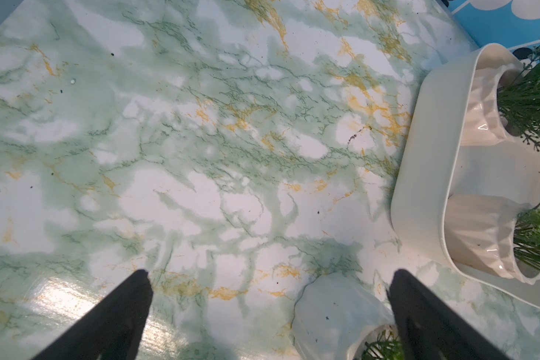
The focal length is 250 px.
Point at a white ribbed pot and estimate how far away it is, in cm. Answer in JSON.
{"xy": [479, 218], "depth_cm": 29.4}
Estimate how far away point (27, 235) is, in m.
0.19
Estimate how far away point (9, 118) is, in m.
0.19
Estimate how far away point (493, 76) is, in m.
0.28
